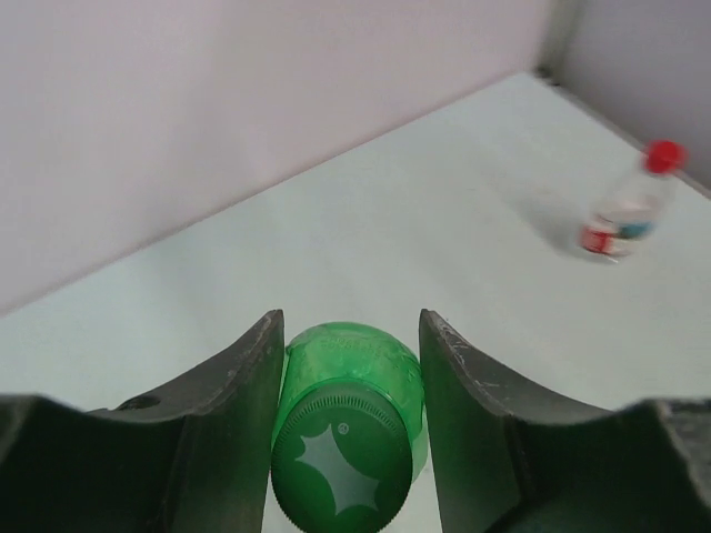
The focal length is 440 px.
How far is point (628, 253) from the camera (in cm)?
55.4
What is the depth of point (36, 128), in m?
0.450
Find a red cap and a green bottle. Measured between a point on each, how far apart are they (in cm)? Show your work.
Red cap: at (664, 156), depth ~ 41.6 cm
Green bottle: at (349, 443), depth ~ 10.2 cm
Gap across the image ~ 33.4 cm
Depth gap = 41.6 - 10.2 = 31.4 cm
Straight-line distance = sqrt(gap across the image**2 + depth gap**2) = sqrt(33.4**2 + 31.4**2) = 45.8 cm
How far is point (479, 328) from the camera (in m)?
0.519
